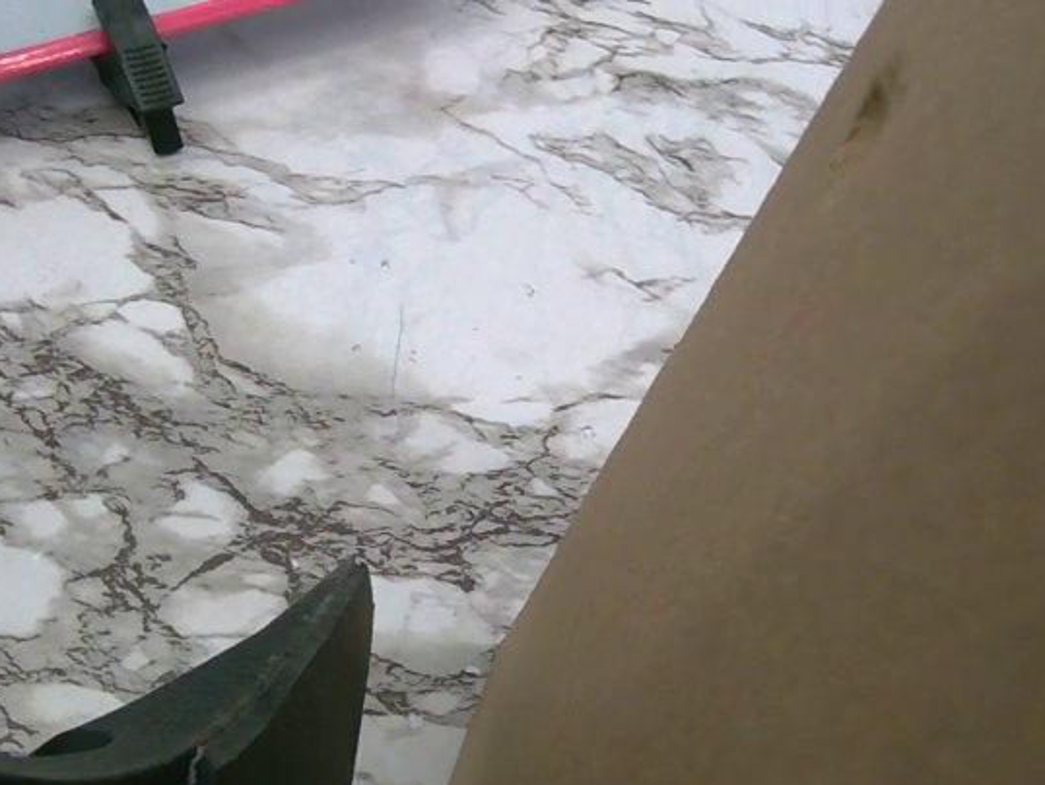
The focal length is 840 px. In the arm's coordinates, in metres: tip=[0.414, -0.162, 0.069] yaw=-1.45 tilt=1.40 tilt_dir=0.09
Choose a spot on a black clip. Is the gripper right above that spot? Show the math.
Black clip: pixel (134, 68)
Where the gripper would land: (438, 672)
Offset right in the picture ≈ -0.094 m
Offset up in the picture ≈ 0.155 m
Picture right, in the arm's axes = (cos(yaw), sin(yaw)) = (cos(-1.45), sin(-1.45)) = (0.121, -0.993)
Picture up, in the arm's axes = (-sin(yaw), cos(yaw)) = (0.993, 0.121)
Move = offset right * picture right + offset up * picture up = -0.094 * (0.121, -0.993) + 0.155 * (0.993, 0.121) = (0.143, 0.112) m
Goal = tip + move = (0.414, -0.162) + (0.143, 0.112) = (0.557, -0.050) m
Distance to move = sqrt(0.143^2 + 0.112^2) = 0.182 m
Lined up (within 0.02 m)? 0.182 >= 0.02, so no
